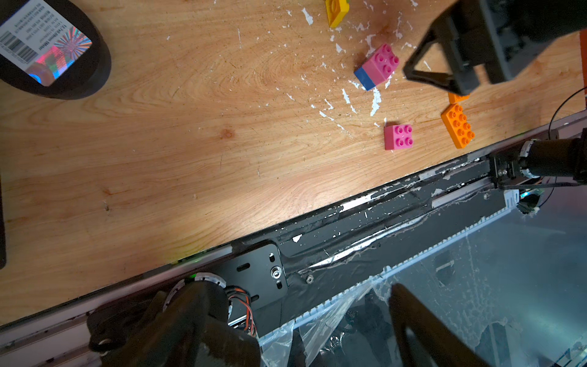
Question: The single pink brick — how wide is it in reality (millimeters)? Digits only.
Answer: 36

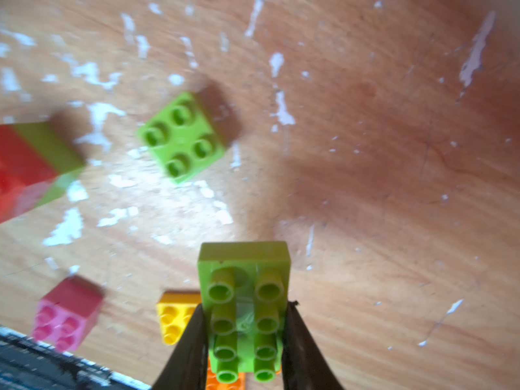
Question: The long green lego brick — how wide is it in reality (millimeters)? Digits only.
Answer: 32

